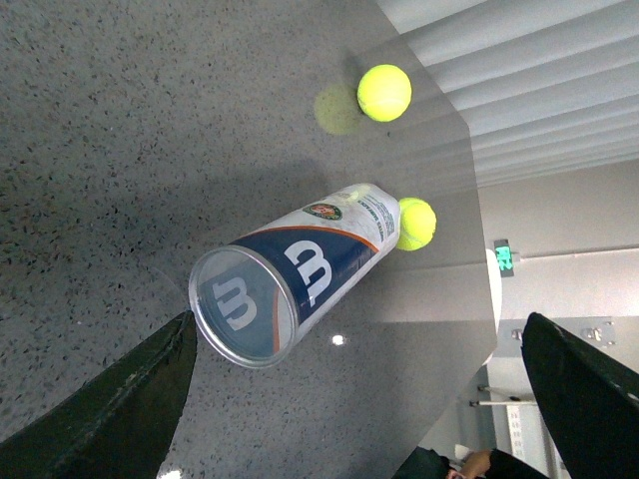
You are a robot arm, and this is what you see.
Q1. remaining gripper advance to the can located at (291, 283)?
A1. ~7.9cm

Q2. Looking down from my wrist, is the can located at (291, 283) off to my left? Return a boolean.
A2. true

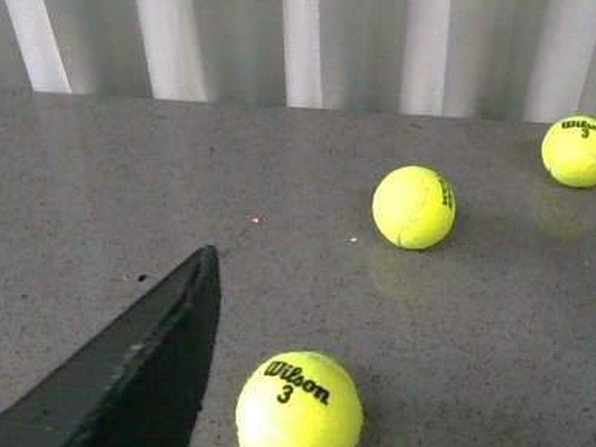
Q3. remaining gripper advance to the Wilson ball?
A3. ~12.4cm

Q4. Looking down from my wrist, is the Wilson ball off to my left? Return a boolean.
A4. true

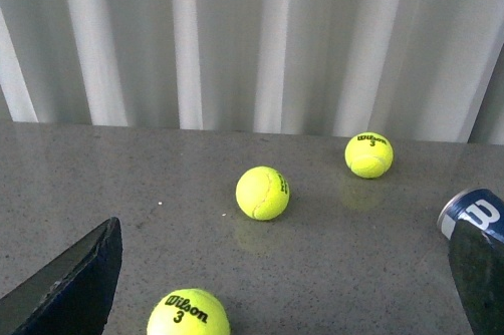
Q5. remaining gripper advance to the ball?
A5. ~12.2cm

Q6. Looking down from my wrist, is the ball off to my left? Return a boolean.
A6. true

